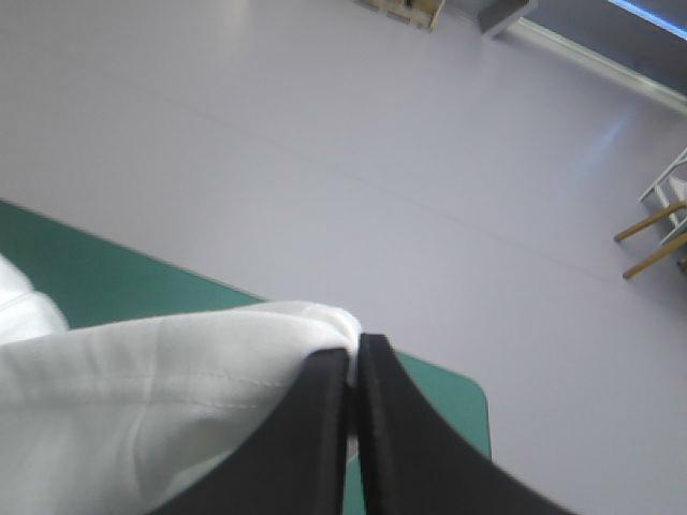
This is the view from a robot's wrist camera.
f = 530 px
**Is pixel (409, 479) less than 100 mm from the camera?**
yep

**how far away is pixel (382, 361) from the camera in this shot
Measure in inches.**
around 4.0 in

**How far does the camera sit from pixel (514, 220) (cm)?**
around 228.7 cm

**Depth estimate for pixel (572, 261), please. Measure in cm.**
around 222.8 cm

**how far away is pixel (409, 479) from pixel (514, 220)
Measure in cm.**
around 234.0 cm

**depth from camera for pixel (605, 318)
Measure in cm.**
around 204.1 cm

